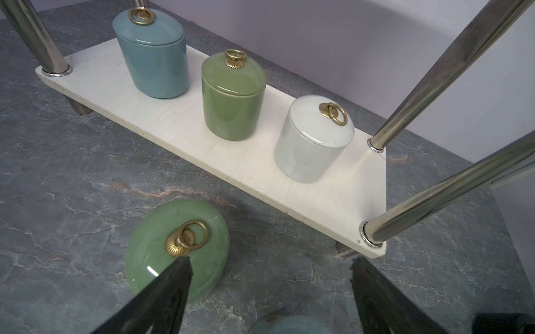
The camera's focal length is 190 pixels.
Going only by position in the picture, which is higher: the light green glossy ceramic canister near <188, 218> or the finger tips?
the light green glossy ceramic canister near <188, 218>
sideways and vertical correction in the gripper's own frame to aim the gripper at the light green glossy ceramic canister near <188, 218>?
left by 7.2 cm and down by 2.6 cm
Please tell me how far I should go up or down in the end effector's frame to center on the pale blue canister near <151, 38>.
up by 11.0 cm
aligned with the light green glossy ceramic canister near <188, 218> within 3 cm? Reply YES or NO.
NO
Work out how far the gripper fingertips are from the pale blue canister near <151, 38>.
25.3 cm
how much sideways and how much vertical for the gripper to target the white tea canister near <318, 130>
right by 4.8 cm and up by 3.1 cm
